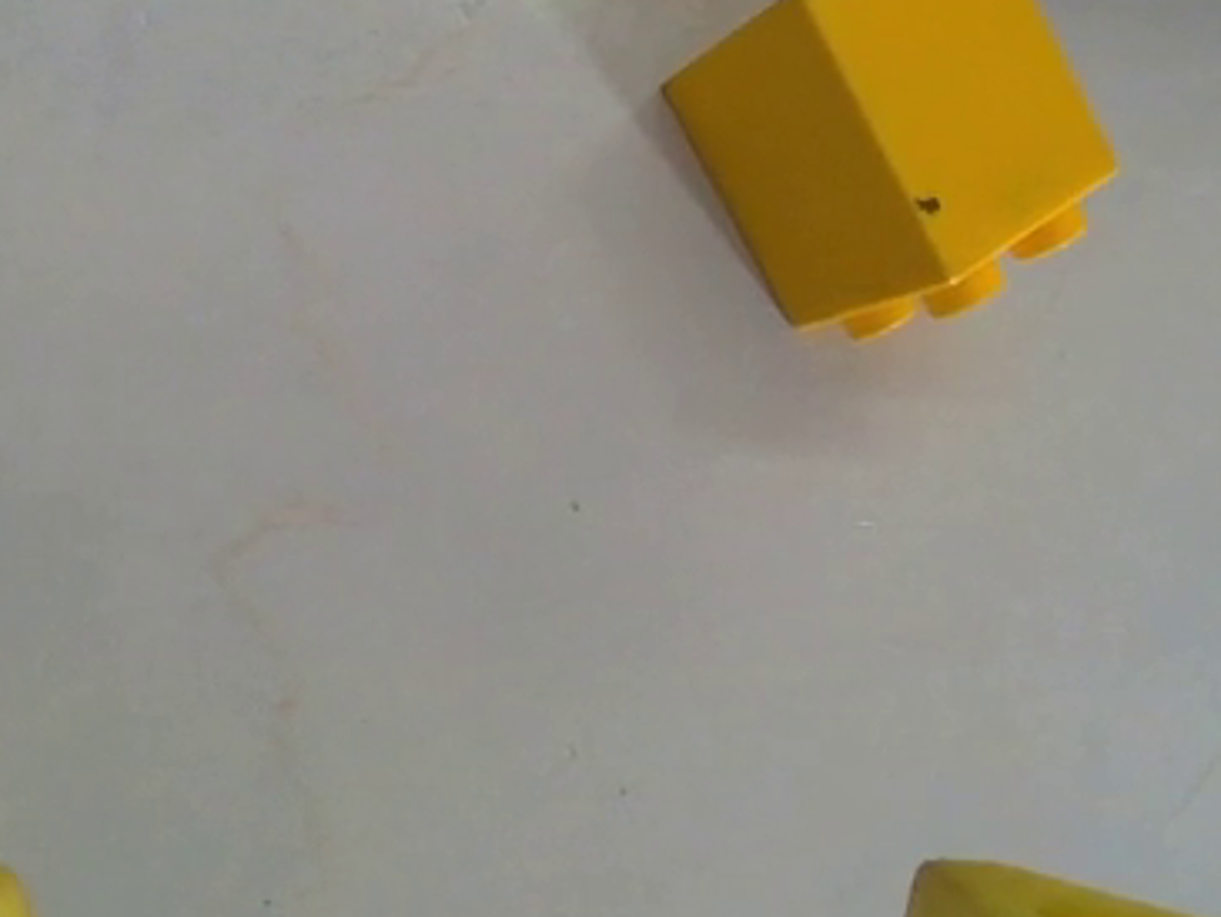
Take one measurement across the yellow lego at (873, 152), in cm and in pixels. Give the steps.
Real span ≈ 4.2 cm
Edge pixels: (741, 222), (1061, 55)
Span in the image = sqrt((1061 - 741)^2 + (222 - 55)^2) = 361 px
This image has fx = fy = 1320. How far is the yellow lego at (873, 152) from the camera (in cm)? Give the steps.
Distance from the camera = focal length * real span / span in the image = 1320 * 4.2 / 361 = 15.4 cm
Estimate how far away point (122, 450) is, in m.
0.15
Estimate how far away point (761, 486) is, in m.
0.17
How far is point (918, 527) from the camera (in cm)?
18.2
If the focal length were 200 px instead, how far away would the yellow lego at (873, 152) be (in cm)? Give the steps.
Distance from the camera = focal length * real span / span in the image = 200 * 4.2 / 361 = 2.3 cm
